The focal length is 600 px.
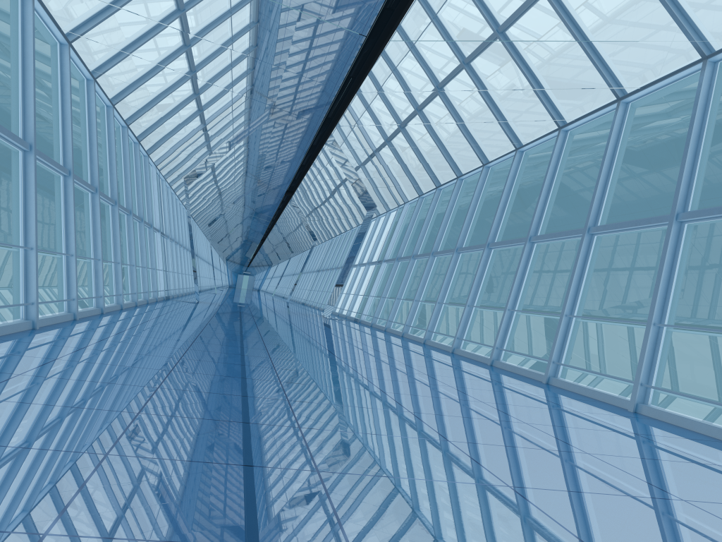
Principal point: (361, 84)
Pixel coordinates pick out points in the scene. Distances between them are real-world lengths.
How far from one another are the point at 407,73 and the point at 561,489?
5.25 meters

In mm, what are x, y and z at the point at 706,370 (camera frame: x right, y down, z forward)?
(21566, 17814, 37302)

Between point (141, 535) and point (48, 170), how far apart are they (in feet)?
84.4

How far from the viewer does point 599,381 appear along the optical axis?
109 feet

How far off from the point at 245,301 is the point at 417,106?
934 inches

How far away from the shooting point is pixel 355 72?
8092 millimetres

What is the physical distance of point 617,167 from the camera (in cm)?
4031

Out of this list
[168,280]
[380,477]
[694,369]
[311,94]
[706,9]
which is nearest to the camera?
[380,477]

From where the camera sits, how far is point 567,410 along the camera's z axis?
6075mm

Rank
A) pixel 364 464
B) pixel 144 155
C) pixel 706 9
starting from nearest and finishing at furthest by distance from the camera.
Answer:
pixel 364 464 < pixel 706 9 < pixel 144 155

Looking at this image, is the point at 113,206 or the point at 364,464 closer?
the point at 364,464

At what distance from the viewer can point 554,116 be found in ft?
35.9

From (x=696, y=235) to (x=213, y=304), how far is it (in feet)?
111

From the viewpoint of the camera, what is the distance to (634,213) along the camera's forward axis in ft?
128

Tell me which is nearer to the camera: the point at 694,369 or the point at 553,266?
the point at 553,266

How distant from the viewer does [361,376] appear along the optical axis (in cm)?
674

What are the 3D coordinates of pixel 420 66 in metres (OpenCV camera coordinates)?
(0.76, -0.23, 7.63)

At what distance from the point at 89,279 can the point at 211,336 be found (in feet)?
47.7

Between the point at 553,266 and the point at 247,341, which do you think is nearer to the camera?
the point at 247,341

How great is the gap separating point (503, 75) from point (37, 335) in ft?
21.6

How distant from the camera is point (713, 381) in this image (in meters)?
37.3

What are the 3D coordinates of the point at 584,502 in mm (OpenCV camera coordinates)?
(1113, 2083, 2978)

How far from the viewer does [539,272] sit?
107ft
